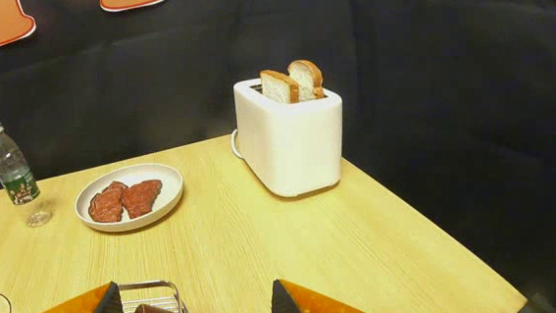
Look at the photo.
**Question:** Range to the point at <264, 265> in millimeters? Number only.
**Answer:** 352

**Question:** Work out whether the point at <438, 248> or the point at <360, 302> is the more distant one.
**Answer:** point at <438, 248>

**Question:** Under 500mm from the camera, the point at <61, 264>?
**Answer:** Yes

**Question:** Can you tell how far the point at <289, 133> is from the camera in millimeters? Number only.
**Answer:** 419

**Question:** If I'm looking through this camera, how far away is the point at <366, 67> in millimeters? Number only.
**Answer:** 774

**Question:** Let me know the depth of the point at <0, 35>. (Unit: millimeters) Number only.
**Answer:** 432

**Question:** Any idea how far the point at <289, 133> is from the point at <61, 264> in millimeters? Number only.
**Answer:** 385

